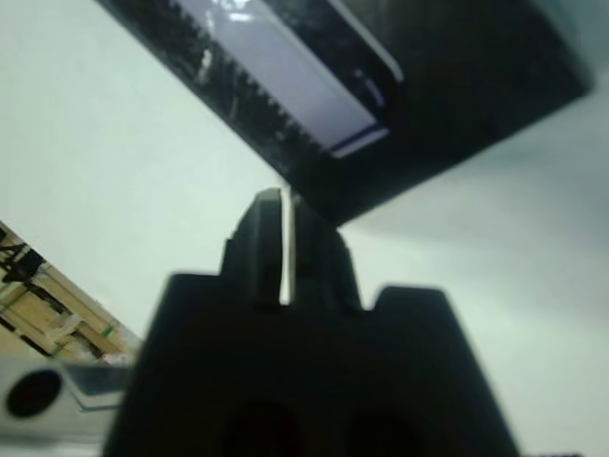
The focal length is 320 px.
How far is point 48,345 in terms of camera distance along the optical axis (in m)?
2.167

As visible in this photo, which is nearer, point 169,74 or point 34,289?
point 169,74

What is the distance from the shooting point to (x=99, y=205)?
211 millimetres

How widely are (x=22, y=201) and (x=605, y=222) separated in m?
0.411

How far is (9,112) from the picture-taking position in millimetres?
178

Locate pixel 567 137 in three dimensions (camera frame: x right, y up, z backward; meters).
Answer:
(0.054, 0.019, -0.068)

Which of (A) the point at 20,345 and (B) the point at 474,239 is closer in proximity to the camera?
(B) the point at 474,239

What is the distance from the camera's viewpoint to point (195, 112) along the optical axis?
0.363 feet

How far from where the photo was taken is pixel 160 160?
0.142 meters

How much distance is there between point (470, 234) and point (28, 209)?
1.274 feet

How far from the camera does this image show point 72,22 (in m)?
0.106

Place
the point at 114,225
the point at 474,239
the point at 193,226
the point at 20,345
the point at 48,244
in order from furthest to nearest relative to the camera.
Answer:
the point at 20,345
the point at 48,244
the point at 114,225
the point at 193,226
the point at 474,239

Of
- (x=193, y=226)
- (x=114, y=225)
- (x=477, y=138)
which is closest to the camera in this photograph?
(x=477, y=138)

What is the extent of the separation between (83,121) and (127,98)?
4.6 cm

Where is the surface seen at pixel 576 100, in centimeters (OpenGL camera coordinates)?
(5.2, 2.5, -6.3)

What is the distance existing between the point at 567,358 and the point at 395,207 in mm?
85

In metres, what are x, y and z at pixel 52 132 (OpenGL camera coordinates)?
(-0.141, 0.054, -0.170)

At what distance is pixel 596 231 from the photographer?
0.262 ft

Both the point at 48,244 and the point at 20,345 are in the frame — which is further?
the point at 20,345

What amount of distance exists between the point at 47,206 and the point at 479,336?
1.080 ft

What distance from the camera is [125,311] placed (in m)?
0.443

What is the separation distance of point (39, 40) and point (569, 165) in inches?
7.20

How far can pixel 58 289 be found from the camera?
6.944 ft
